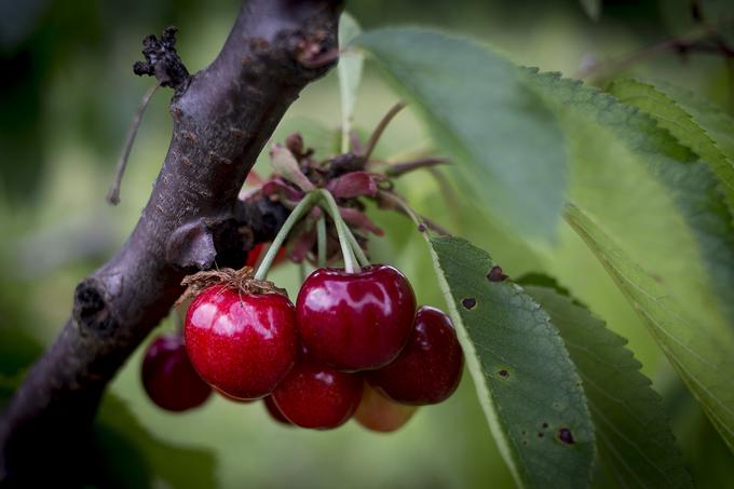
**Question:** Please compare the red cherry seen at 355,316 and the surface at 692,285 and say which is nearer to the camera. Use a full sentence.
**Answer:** Comparing how far the red cherry seen at 355,316 and the surface at 692,285 are from the camera, the nearer is the surface at 692,285.

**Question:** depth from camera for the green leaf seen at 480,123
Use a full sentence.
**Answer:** Measured from the camera, the green leaf seen at 480,123 is 0.202 m away.

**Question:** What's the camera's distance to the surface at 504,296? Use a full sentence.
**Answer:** From the lens, the surface at 504,296 is about 0.251 m away.

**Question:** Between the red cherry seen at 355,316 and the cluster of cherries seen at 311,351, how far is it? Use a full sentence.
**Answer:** The distance of the cluster of cherries seen at 311,351 from the red cherry seen at 355,316 is about 0.013 m.

